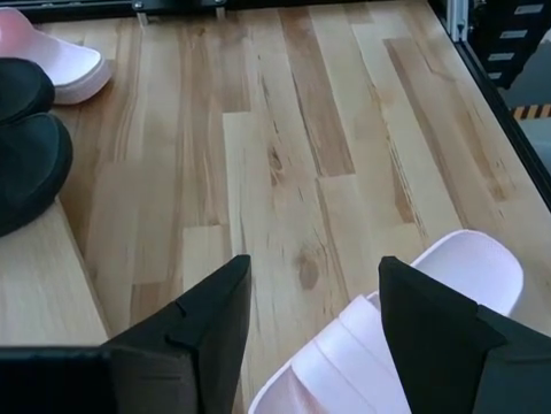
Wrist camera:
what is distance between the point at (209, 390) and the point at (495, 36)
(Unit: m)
About 0.757 m.
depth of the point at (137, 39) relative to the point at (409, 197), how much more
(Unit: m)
About 0.135 m.
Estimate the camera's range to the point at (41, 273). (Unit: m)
About 0.290 m.
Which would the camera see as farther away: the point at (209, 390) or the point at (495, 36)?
The point at (495, 36).
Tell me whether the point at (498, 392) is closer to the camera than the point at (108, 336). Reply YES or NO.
YES.
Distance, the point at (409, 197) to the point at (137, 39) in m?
About 0.414 m.
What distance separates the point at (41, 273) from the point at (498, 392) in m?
About 0.320 m.
